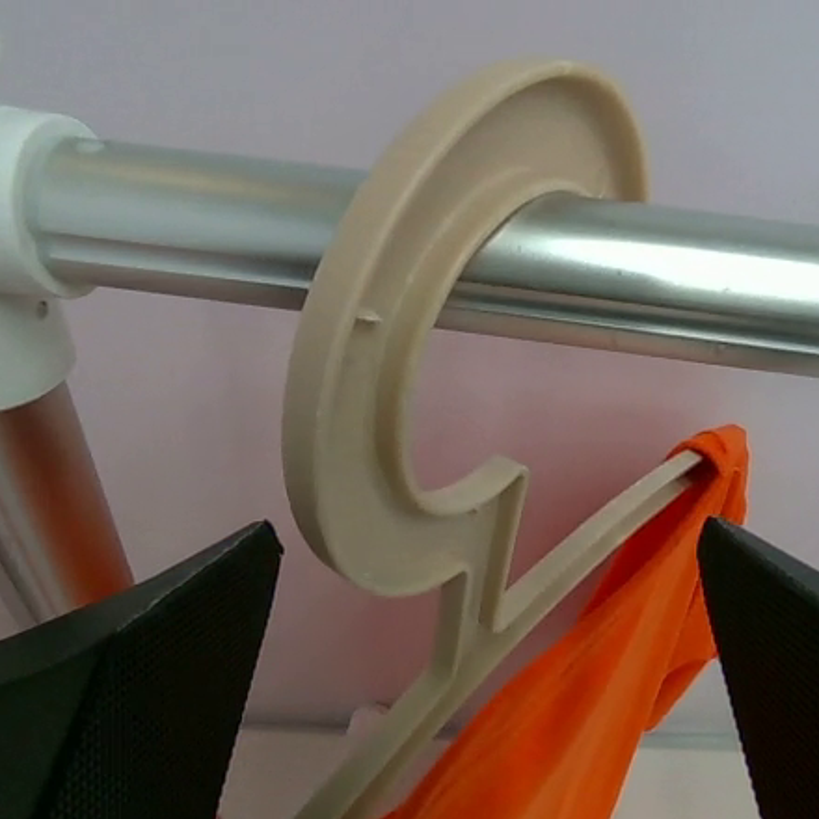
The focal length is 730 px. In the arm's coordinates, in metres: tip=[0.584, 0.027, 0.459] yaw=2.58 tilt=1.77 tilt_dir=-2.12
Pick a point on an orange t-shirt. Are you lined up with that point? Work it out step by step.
Orange t-shirt: at (510, 810)
Spot straight below the gripper: (474, 722)
Offset right in the picture ≈ 0.012 m
Offset up in the picture ≈ -0.009 m
Picture right, in the arm's axes = (cos(yaw), sin(yaw)) = (cos(2.58), sin(2.58)) = (-0.846, 0.533)
Picture up, in the arm's axes = (-sin(yaw), cos(yaw)) = (-0.533, -0.846)
Move = offset right · picture right + offset up · picture up = 0.012 · (-0.846, 0.533) + (-0.009) · (-0.533, -0.846) = (-0.005, 0.014) m
Target = tip + move = (0.584, 0.027) + (-0.005, 0.014) = (0.579, 0.041) m
Length of the move = √((-0.005)² + 0.014²) = 0.015 m
Lined up (within 0.02 m)? 0.015 < 0.02, so yes
